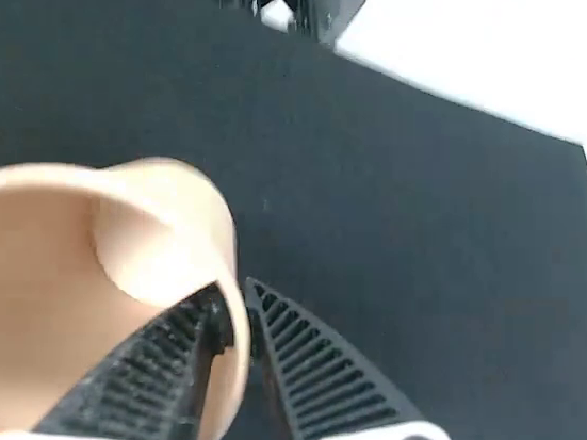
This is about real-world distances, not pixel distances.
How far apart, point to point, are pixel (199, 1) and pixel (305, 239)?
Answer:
213 mm
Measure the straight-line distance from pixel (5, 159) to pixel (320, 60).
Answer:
260 mm
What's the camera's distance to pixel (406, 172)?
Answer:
399 mm
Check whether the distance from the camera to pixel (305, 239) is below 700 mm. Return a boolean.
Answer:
True
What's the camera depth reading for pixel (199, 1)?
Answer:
386 mm
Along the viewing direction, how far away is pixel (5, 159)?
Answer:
261 mm
